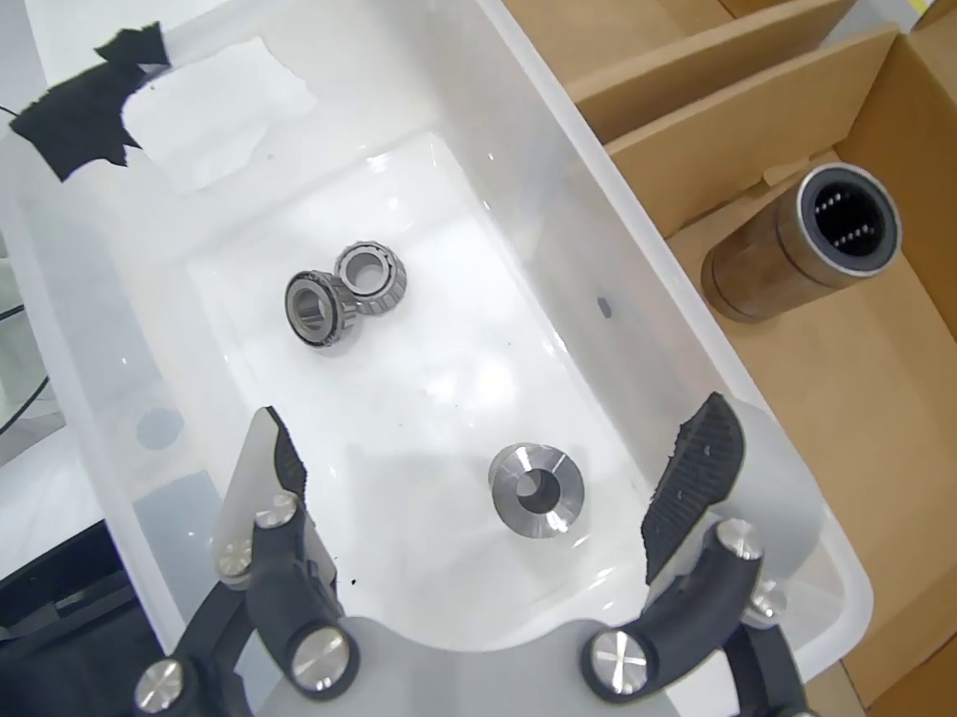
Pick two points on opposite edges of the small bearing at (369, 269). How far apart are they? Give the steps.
Actual size ≈ 3.8 cm
Opposite edges: (354, 244), (393, 308)
Apparent size = sqrt((393 - 354)^2 + (308 - 244)^2) = 75 px
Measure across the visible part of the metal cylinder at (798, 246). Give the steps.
Actual size ≈ 4.6 cm
Opposite edges: (766, 205), (832, 291)
Apparent size = sqrt((832 - 766)^2 + (291 - 205)^2) = 108 px
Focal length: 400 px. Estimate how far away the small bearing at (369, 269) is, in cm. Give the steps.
Depth = focal length * actual size / apparent size = 400 * 3.8 / 75 = 20.3 cm
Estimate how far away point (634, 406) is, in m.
0.193
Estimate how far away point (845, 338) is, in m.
0.216
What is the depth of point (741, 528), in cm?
7.5
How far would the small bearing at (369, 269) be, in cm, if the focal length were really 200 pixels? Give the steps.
Depth = focal length * actual size / apparent size = 200 * 3.8 / 75 = 10.1 cm
